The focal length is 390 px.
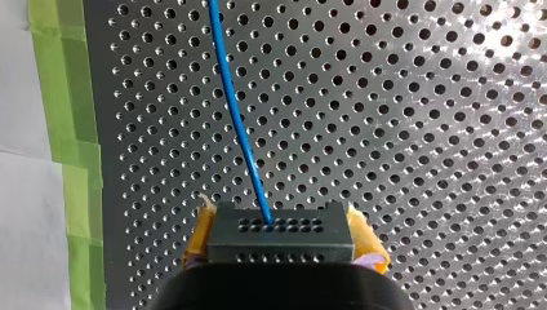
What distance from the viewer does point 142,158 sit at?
0.367 m

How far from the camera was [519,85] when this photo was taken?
0.988 ft

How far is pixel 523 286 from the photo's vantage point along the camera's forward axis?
1.194 feet

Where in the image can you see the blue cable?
(238, 122)

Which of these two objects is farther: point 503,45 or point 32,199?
point 32,199

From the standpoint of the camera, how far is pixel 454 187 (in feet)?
1.107

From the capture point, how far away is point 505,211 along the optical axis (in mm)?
339

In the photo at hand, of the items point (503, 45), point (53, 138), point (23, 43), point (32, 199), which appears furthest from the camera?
point (32, 199)

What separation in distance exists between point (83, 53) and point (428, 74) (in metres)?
0.290

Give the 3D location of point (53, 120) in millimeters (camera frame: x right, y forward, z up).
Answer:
(-207, 364, 42)

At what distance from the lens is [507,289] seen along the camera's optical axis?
0.368 meters

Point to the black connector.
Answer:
[280, 226]

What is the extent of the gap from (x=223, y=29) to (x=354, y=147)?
14.6 centimetres

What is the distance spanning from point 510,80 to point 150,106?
0.297 m

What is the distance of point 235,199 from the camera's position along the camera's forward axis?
375 millimetres

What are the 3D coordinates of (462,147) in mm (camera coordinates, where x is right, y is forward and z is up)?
(155, 324, 15)

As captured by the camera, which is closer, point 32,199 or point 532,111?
point 532,111

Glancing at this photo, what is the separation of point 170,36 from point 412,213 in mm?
260

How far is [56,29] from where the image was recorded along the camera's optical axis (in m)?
0.332
